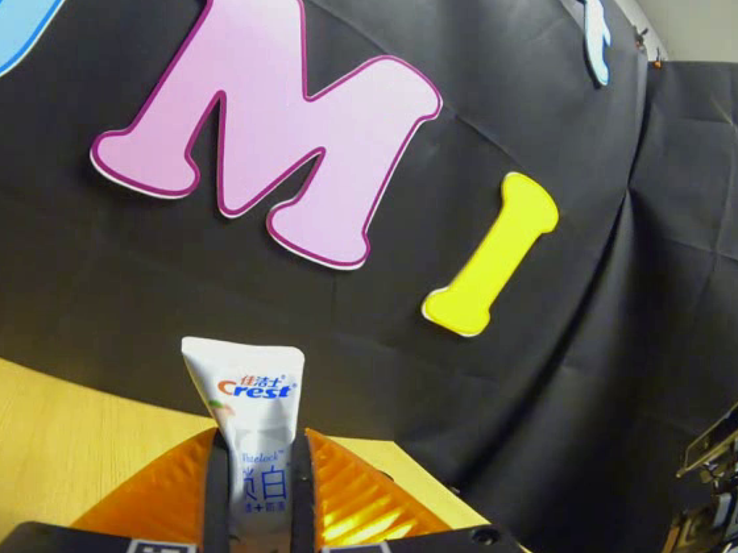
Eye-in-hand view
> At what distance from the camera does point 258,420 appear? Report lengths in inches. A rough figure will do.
The camera is separated from point 258,420 by 5 in.
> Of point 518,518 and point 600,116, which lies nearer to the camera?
Of point 518,518 and point 600,116, the shallower in depth is point 600,116.
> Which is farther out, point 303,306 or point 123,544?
As for point 303,306 and point 123,544, the farther away is point 303,306.
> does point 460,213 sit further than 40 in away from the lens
no
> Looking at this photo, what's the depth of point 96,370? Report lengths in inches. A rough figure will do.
Point 96,370 lies at roughly 18 in from the camera.
